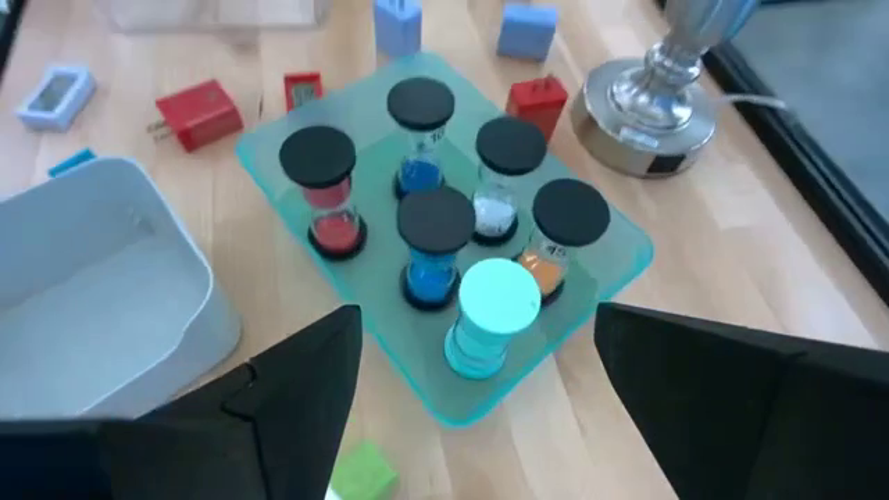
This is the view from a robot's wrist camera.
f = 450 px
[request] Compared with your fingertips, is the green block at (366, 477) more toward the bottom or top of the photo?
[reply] Bottom
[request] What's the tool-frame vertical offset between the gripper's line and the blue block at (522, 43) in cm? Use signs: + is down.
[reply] -9.1
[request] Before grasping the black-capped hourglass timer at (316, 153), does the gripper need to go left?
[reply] Yes
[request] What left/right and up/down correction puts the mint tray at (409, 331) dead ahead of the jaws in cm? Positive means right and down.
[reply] [-3.6, +11.7]
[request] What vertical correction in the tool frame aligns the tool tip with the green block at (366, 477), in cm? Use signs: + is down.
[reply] +15.4
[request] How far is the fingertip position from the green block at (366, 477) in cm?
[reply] 19.0
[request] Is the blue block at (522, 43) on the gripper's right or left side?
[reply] right
